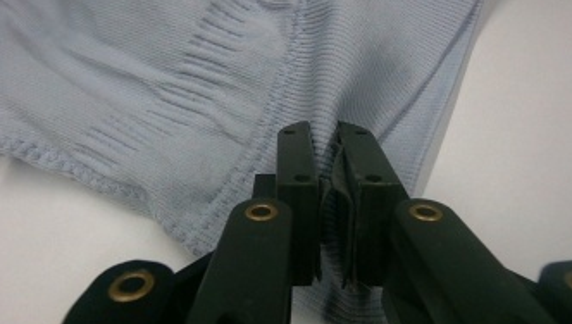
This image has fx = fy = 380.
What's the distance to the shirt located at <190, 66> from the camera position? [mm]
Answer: about 123 millimeters
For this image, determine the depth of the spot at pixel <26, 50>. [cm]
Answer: about 12.5 centimeters
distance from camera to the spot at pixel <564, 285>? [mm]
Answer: about 59 millimeters
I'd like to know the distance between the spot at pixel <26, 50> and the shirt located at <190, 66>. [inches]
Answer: about 2.1 inches
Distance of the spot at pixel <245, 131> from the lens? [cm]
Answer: about 11.3 centimeters
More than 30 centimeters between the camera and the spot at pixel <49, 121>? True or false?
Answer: false
